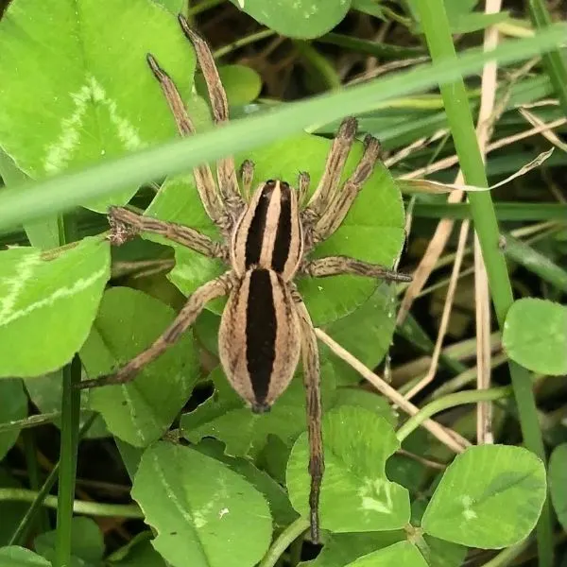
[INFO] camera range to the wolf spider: 3.5 inches
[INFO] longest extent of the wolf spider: 1.6 inches
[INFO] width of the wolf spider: 0.9 inches
